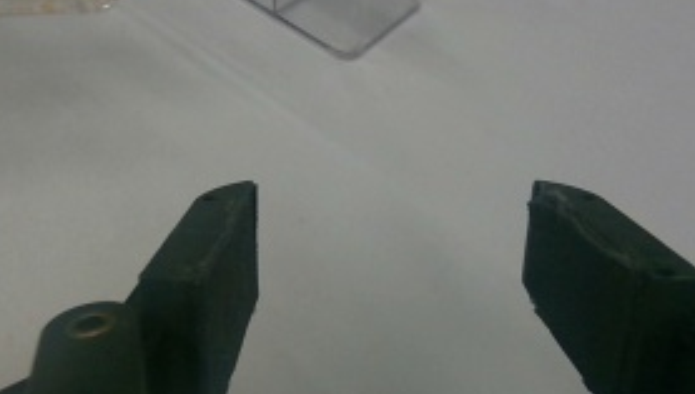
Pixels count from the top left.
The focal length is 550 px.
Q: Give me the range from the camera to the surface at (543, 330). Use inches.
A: 6.7
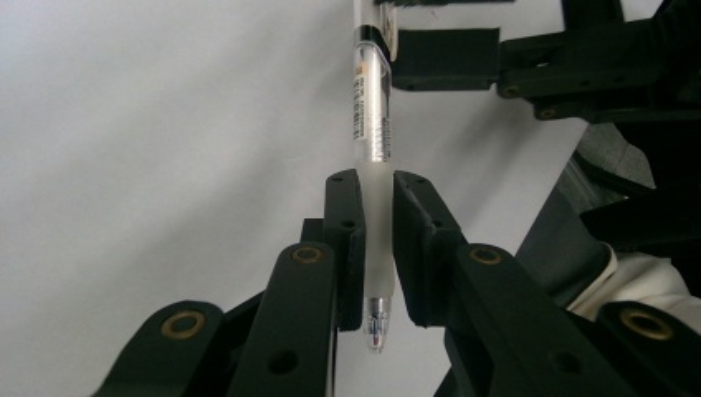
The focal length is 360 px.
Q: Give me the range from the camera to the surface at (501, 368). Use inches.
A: 2.1
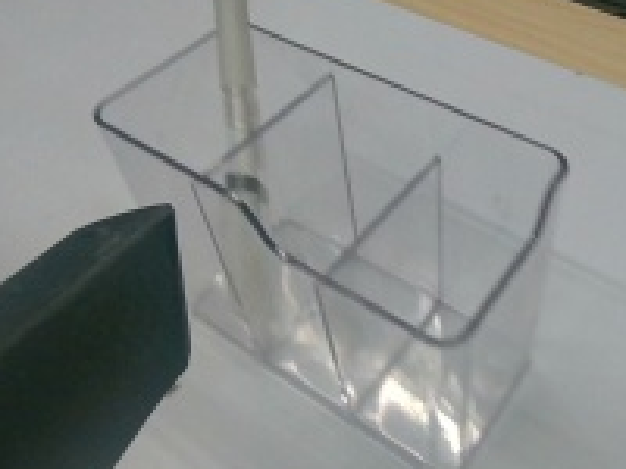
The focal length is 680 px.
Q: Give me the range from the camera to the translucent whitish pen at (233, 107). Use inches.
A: 9.4
